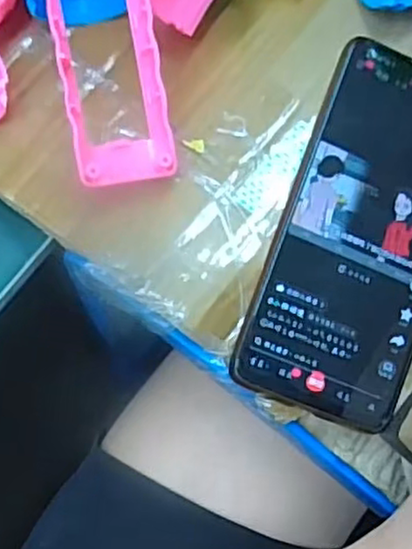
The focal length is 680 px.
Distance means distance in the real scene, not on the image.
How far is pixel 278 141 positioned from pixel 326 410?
0.13m

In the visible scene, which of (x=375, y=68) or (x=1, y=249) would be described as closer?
(x=375, y=68)

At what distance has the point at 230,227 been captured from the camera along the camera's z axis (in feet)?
1.03

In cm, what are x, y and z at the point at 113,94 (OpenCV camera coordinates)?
(-4.3, -8.2, 34.4)

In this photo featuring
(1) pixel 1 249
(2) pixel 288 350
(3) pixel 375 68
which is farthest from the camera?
(1) pixel 1 249

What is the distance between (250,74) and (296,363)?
0.14 m

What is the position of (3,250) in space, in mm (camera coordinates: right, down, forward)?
(-104, -10, 364)

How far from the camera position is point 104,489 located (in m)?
0.36

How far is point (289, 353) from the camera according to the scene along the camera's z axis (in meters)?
0.29

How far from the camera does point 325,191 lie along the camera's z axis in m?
0.31

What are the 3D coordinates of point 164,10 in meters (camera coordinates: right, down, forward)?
(-0.017, -0.113, 0.328)

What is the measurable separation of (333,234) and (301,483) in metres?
0.13

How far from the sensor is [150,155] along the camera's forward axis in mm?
317

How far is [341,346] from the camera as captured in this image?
29.8 cm

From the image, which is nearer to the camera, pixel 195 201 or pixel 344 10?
pixel 195 201

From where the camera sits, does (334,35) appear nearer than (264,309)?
No

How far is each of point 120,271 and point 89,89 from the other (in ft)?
0.31

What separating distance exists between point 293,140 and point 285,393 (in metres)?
0.12

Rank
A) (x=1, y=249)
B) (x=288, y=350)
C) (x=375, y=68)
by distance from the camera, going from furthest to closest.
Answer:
1. (x=1, y=249)
2. (x=375, y=68)
3. (x=288, y=350)

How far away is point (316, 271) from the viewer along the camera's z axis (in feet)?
0.99

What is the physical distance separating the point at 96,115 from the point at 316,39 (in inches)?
4.35

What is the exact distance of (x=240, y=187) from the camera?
321 mm

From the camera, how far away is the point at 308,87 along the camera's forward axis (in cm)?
33.9
